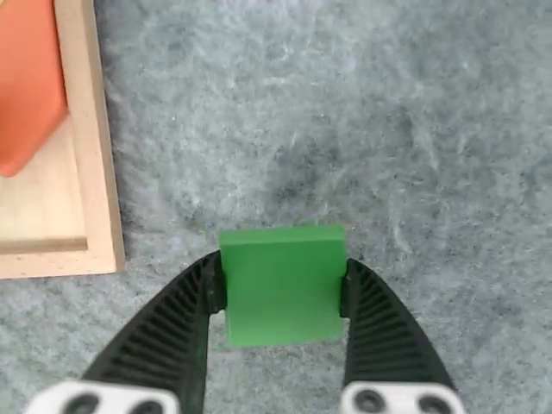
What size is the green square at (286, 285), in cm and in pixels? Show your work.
Actual size ≈ 3.6 cm
Opposite edges: (227, 288), (340, 283)
Apparent size = √((340 - 227)² + (288 - 283)²) = 113 px
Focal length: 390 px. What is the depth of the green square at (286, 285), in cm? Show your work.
Depth = focal length · actual size / apparent size = 390 · 3.6 / 113 = 12.4 cm
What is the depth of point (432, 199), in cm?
15.6
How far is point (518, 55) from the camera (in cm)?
14.7
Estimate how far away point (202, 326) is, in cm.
10.0
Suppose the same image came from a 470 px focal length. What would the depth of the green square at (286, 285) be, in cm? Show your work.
Depth = focal length · actual size / apparent size = 470 · 3.6 / 113 = 15.0 cm
